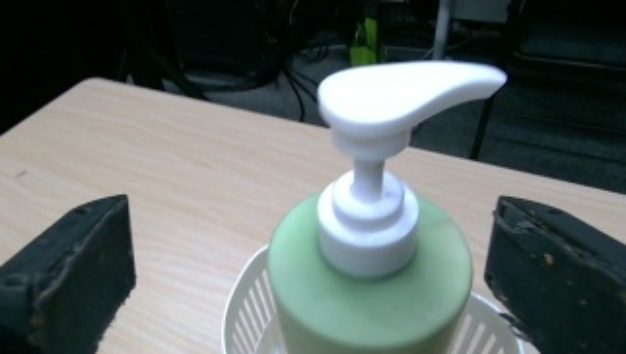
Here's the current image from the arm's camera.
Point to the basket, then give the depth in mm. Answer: [243, 321], 271 mm
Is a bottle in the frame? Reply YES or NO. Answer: YES
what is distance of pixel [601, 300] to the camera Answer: 69 mm
